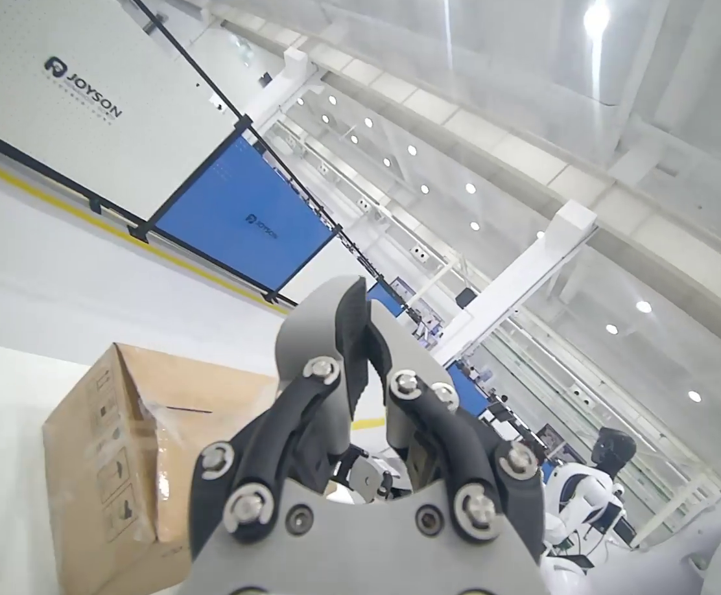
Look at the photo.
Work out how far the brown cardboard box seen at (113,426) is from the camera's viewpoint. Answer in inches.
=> 12.4
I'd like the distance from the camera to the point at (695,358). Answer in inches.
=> 263.9
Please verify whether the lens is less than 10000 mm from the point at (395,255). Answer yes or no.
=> yes
